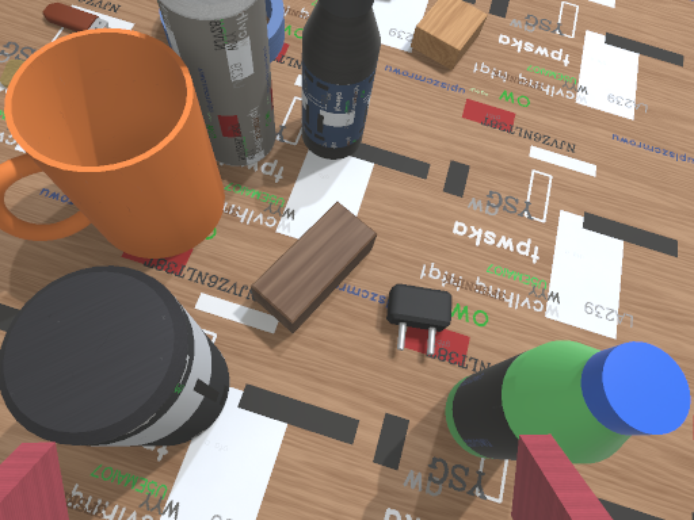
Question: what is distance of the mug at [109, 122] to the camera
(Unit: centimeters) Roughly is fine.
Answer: 30 cm

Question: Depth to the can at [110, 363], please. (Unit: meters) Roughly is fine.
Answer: 0.17 m

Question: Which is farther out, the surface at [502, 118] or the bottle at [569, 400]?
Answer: the surface at [502, 118]

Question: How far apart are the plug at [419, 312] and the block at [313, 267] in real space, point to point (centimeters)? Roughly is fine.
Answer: 7 cm

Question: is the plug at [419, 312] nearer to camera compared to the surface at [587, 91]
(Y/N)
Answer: Y

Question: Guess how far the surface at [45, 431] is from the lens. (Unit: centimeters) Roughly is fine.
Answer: 16 cm

